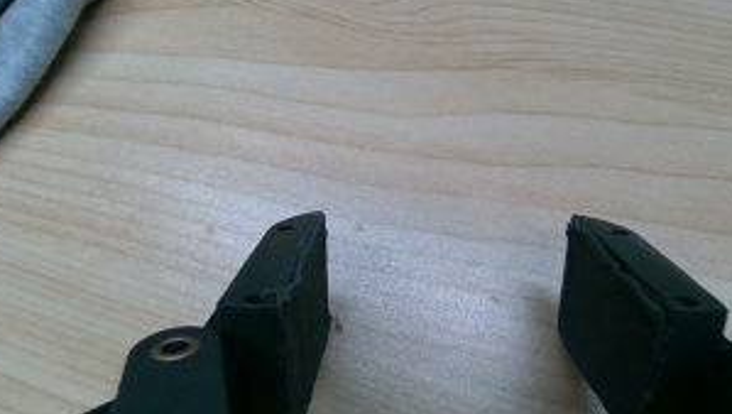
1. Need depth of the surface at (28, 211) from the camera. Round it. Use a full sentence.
The distance from the camera to the surface at (28, 211) is 13 cm.
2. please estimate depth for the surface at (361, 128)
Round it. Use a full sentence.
From the look of it, the surface at (361, 128) is 13 cm from the camera.
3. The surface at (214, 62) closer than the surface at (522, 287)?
no
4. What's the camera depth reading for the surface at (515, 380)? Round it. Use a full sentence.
Relative to the camera, the surface at (515, 380) sits at a depth of 10 cm.
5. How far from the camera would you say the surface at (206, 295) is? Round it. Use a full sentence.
The surface at (206, 295) has a depth from the camera of 11 cm.
